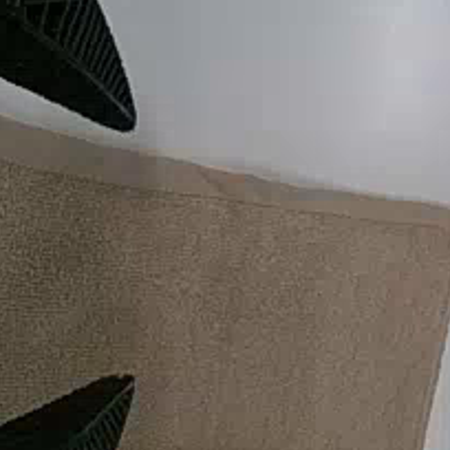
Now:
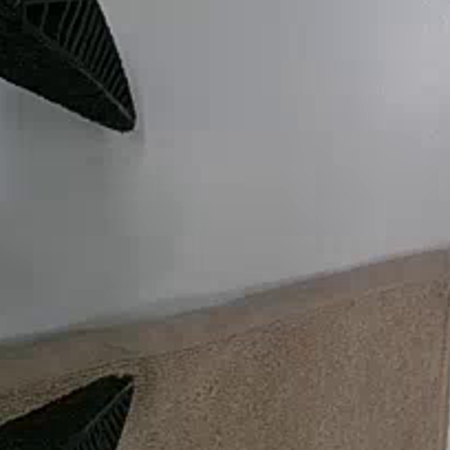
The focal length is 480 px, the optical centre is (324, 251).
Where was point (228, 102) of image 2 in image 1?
[201, 134]
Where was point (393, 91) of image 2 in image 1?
[345, 123]
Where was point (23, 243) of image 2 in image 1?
[23, 256]
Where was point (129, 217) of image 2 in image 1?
[116, 233]
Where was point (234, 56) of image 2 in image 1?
[207, 96]
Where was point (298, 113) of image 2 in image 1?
[263, 143]
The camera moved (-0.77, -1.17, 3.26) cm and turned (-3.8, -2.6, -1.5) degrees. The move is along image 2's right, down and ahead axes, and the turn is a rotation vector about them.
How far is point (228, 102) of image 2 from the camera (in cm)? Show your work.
In image 1: (201, 134)
Lens distortion: small
With the camera's turn undone = (201, 134) rotated by (3.8, 2.6, 1.5) degrees = (225, 98)
Shift in y = 98 - 102 = -4 px, too small to triangulate
Estimated depth ≈ 19.9 cm
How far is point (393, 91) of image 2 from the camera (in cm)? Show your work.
In image 1: (345, 123)
Lens distortion: small
With the camera's turn undone = (345, 123) rotated by (3.8, 2.6, 1.5) degrees = (371, 89)
Shift in x = 371 - 393 = -22 px
Pixels from centre = 371 - 324 = 47 px
Depth = (focal length × move right - pixels from centre × move ahead) / shift = (480 × (-0.77) - 47 × 3.26) / (-22) = (-369.6 - 153.22) / (-22) = -522.82 / (-22) = 23.8 cm
